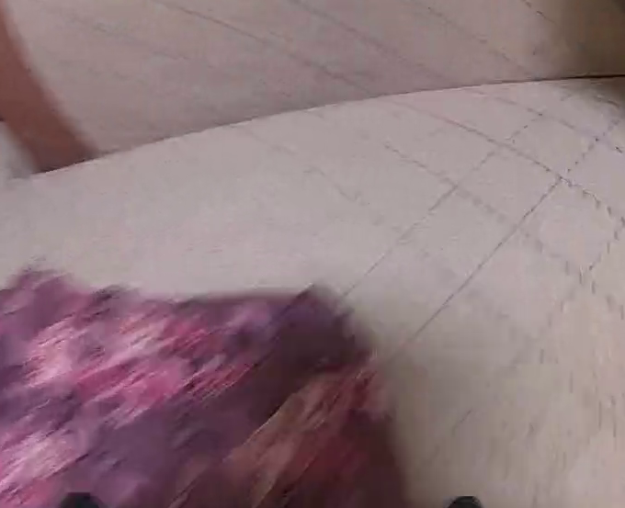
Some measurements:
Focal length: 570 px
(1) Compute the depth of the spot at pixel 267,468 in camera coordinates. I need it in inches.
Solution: About 6.6 in
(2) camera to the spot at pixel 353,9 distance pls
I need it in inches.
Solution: About 10.7 in
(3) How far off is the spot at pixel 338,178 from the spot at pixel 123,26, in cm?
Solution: About 15.8 cm
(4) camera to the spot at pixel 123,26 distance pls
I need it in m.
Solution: About 0.301 m
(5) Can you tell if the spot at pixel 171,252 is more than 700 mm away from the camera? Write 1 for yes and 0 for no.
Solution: 0
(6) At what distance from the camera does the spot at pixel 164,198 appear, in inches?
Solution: About 12.2 in
